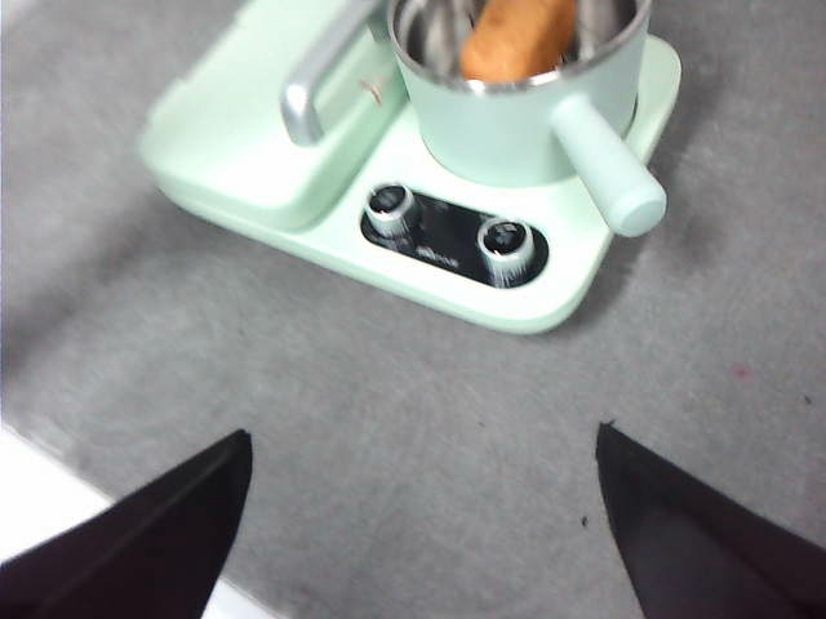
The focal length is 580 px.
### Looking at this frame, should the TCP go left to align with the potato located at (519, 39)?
Nope

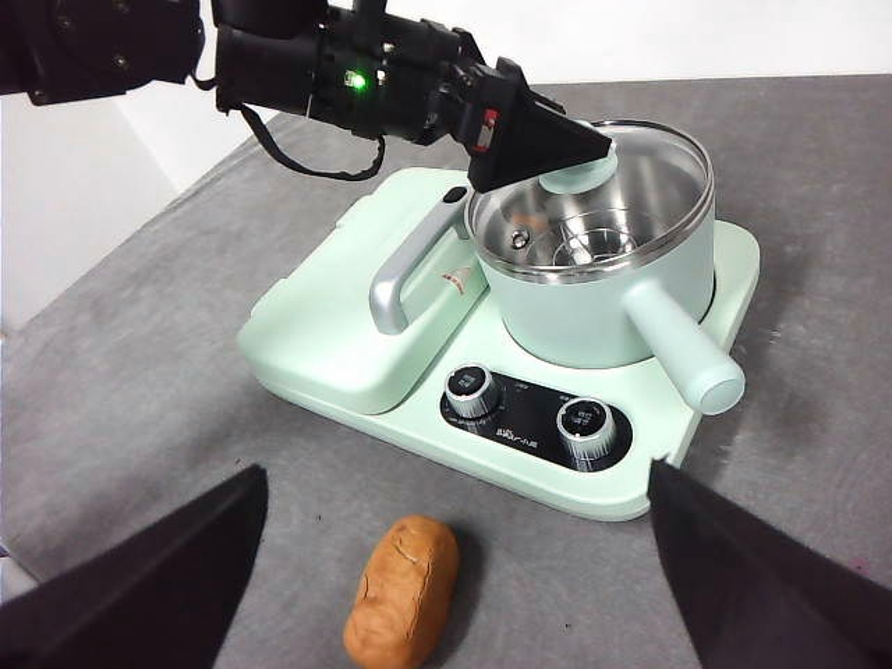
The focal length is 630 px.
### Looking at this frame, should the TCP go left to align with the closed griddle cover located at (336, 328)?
Yep

